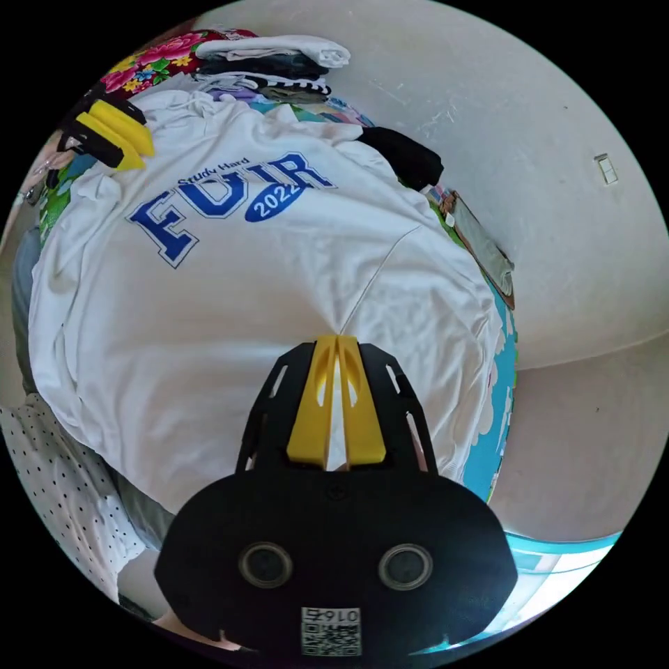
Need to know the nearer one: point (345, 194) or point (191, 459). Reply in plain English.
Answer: Should be point (191, 459).
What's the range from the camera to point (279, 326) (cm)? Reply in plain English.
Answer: Roughly 17.6 centimeters from the viewpoint.
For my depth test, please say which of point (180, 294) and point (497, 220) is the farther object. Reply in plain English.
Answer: Point (497, 220) is more distant.
